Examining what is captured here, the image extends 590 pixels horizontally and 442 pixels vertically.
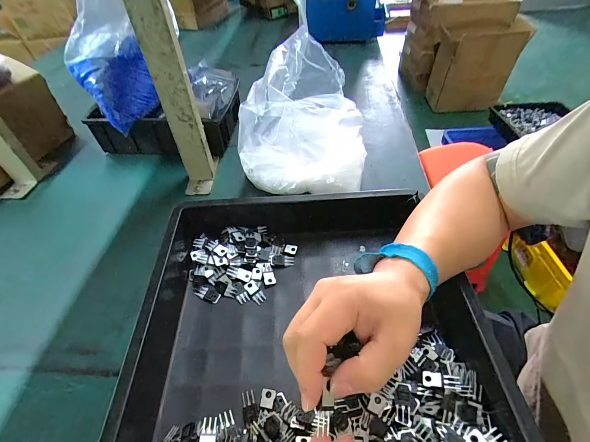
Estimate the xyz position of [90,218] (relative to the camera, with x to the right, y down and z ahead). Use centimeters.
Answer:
(-38.2, -0.5, 57.7)

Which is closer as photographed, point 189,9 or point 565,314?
point 565,314

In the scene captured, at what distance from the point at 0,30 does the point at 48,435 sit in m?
1.938

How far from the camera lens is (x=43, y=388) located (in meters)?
0.362

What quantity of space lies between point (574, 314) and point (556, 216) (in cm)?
9.0

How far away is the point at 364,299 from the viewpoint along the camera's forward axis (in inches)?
8.41

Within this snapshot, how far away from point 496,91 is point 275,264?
2.531 metres

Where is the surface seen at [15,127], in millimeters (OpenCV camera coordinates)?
(-545, -183, 604)

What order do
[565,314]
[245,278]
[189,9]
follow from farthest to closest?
[189,9] → [245,278] → [565,314]

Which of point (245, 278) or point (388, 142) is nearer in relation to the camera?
point (245, 278)

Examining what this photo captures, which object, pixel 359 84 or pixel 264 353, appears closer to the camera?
pixel 264 353

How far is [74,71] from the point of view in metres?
0.622

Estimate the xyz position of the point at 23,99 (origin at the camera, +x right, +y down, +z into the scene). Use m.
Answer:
(-0.547, -0.245, 0.623)

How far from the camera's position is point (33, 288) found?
18.30 inches

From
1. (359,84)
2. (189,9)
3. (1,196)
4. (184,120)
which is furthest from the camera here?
(189,9)

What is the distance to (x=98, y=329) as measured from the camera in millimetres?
408

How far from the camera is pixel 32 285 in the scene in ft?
1.541

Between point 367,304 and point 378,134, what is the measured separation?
0.555 meters

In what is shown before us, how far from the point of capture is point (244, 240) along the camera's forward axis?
1.478 ft

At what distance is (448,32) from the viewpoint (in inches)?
83.13

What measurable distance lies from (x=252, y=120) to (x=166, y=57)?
162 mm

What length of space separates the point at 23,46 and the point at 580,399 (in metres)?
2.197

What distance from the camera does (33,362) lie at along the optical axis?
1.250ft
